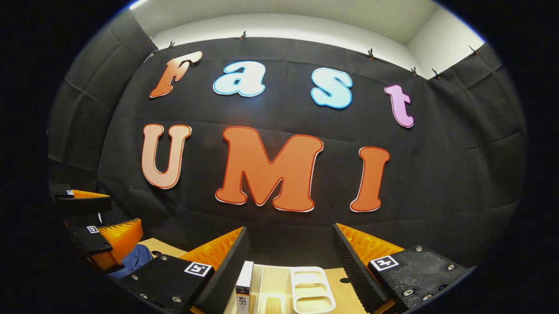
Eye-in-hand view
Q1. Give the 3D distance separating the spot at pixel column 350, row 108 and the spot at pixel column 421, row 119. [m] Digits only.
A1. 0.448

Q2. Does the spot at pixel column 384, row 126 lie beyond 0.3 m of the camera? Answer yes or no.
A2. Yes

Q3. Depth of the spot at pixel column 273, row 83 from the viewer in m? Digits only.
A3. 0.616

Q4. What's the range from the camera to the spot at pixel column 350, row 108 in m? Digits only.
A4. 0.581

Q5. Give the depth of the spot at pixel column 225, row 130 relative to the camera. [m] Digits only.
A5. 0.564

